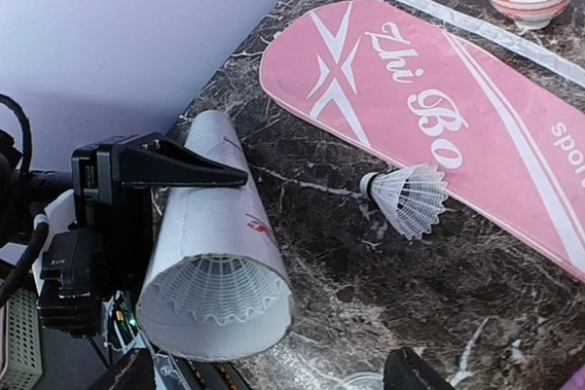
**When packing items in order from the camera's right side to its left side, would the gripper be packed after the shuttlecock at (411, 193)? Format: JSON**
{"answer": "yes"}

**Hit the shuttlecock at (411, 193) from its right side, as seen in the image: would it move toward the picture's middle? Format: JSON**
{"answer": "yes"}

